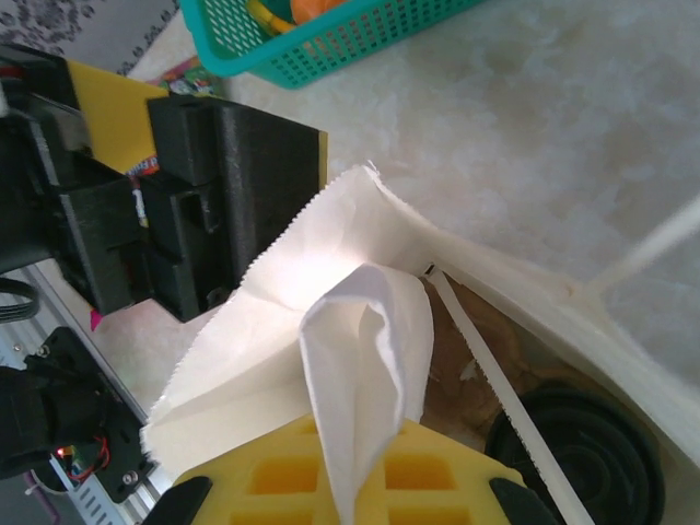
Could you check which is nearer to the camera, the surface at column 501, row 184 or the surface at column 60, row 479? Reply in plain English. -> The surface at column 501, row 184, I think.
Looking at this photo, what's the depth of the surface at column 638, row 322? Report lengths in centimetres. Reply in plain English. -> 33.7 cm.
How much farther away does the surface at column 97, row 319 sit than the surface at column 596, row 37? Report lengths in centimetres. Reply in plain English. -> Roughly 7.5 cm farther from the camera.
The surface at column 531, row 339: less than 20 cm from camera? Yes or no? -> no
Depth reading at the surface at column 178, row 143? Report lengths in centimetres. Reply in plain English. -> The surface at column 178, row 143 sits about 11.3 cm away.
